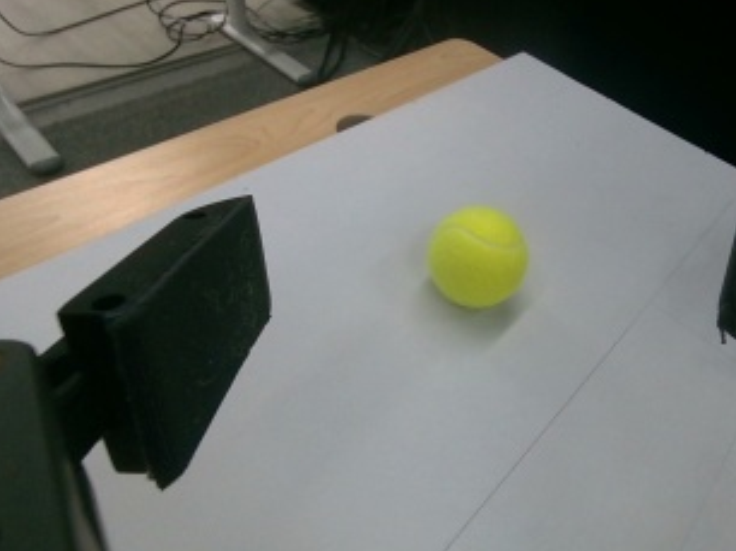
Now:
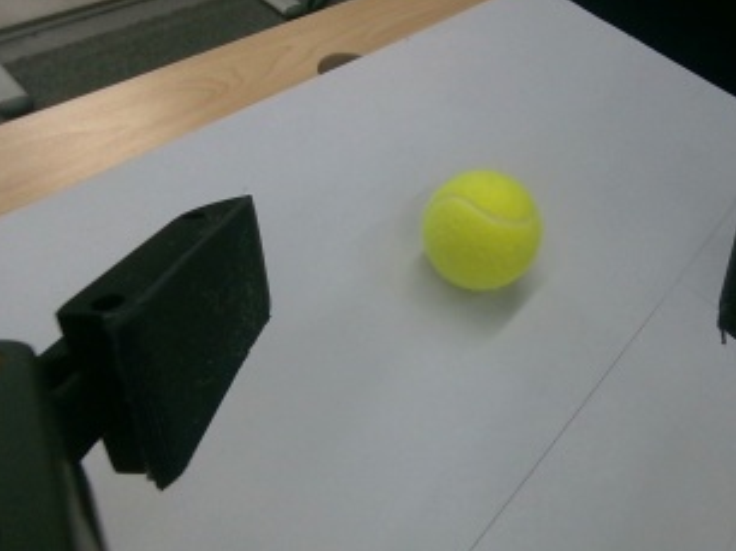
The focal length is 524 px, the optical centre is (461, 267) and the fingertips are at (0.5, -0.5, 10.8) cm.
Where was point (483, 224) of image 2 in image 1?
[478, 248]
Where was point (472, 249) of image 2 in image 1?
[469, 269]
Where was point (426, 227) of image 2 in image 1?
[431, 254]
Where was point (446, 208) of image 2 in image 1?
[447, 236]
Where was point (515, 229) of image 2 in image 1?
[506, 253]
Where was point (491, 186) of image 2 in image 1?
[485, 218]
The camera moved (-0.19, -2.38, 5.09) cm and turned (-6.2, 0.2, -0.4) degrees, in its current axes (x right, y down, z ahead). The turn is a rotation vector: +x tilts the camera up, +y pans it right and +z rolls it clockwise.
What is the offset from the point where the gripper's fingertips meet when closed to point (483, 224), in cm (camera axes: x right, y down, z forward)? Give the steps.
In image 1: (478, 248)
Lens distortion: small
Without the rotation = (478, 248) rotated by (6.2, -0.2, 0.4) degrees = (477, 191)
Shift in y = 191 - 224 = -33 px
Pixels from centre = 191 - 267 = -76 px
Depth = (focal length * move down - pixels from centre * move ahead) / shift = (524 * (-2.38) - (-76) * 5.09) / (-33) = (-1247.12 - (-386.84)) / (-33) = -860.28 / (-33) = 26.1 cm
Right of the camera = (x - centre x) * depth / focal length = (483 - 461) * 26.1 / 524 = 1.1 cm
Down from the camera = (y - centre y) * depth / focal length = (224 - 267) * 26.1 / 524 = -2.1 cm
From the fingertips = (right, down, depth) - fingertips = (1.1, -2.1, 26.1) - (0.5, -0.5, 10.8) = (0.6, -1.6, 15.3) cm
Between the fingers? no
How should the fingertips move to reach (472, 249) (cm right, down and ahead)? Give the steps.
In image 1: (469, 269)
Lens distortion: small
Without the rotation = (469, 269) rotated by (6.2, -0.2, 0.4) degrees = (467, 212)
Shift in y = 212 - 249 = -37 px
Pixels from centre = 212 - 267 = -55 px
Depth = (focal length * move down - pixels from centre * move ahead) / shift = (524 * (-2.38) - (-55) * 5.09) / (-37) = (-1247.12 - (-279.95)) / (-37) = -967.17 / (-37) = 26.1 cm
Right of the camera = (x - centre x) * depth / focal length = (472 - 461) * 26.1 / 524 = 0.5 cm
Down from the camera = (y - centre y) * depth / focal length = (249 - 267) * 26.1 / 524 = -0.9 cm
From the fingertips = (right, down, depth) - fingertips = (0.5, -0.9, 26.1) - (0.5, -0.5, 10.8) = (0.0, -0.4, 15.3) cm
Between the fingers? no
